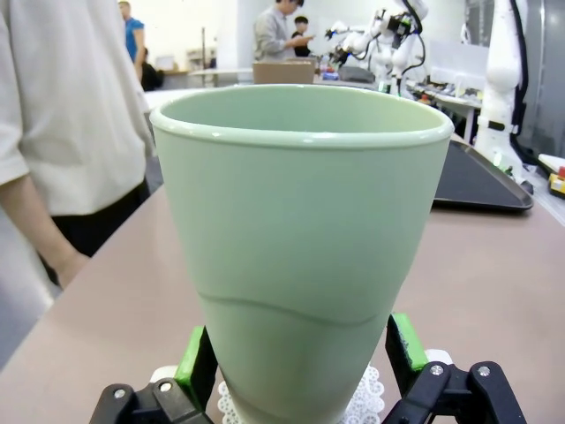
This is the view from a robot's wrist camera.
### Which object lies further away from the lens, the spot at (531, 246) or the spot at (372, 121)?
1. the spot at (531, 246)
2. the spot at (372, 121)
1.

### Estimate the camera's range to the spot at (131, 129).
1. 39 in
2. 13 in
3. 23 in
4. 67 in
3.

### How much distance separates the camera from the spot at (293, 314)?
1. 1 in
2. 2 in
3. 6 in
4. 3 in
4.

### How far does the camera sit from the spot at (146, 235)?
1. 28 in
2. 19 in
3. 13 in
4. 8 in
3.

